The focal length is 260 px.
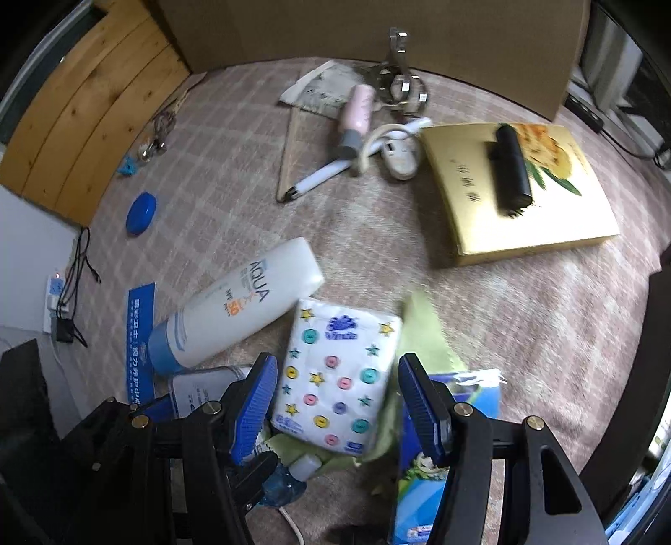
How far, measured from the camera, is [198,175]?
0.214 metres

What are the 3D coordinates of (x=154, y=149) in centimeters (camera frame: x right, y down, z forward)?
(-25.4, -19.5, 25.6)

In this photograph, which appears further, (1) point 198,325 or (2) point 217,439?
(1) point 198,325

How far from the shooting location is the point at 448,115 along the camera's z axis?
0.156 m

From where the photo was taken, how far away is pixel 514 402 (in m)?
0.114

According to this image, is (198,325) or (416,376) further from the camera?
(198,325)

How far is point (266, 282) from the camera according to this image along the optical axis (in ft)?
0.463

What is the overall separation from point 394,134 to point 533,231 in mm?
110

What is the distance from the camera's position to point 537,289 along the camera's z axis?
0.121m

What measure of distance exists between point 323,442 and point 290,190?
15.6 cm

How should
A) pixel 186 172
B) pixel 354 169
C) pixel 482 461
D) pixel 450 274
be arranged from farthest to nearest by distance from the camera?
pixel 186 172
pixel 354 169
pixel 450 274
pixel 482 461

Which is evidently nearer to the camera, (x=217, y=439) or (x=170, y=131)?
(x=217, y=439)

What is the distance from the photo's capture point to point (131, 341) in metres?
0.201

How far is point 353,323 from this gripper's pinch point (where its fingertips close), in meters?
0.023

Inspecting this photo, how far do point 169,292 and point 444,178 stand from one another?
0.227 meters

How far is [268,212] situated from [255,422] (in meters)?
0.144

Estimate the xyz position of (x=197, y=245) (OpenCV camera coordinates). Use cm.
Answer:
(-11.6, -3.7, 19.3)

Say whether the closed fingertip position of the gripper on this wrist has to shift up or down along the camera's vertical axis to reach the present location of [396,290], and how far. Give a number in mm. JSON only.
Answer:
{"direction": "up", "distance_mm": 36}

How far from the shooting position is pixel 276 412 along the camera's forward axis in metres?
0.122

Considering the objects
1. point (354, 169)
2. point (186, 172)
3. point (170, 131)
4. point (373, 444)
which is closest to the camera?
point (373, 444)

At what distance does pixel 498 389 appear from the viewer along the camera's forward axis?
0.108m

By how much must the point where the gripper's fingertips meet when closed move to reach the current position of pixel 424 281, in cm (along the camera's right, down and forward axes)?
(4.9, -4.1, 1.3)

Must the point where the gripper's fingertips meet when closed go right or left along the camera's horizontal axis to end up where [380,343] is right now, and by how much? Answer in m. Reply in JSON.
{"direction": "right", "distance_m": 0.019}

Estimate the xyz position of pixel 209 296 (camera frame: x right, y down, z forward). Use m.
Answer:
(-0.079, 0.004, 0.149)

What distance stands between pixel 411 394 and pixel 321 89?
246mm

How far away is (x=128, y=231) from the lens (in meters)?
0.217

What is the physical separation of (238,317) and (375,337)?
79 millimetres
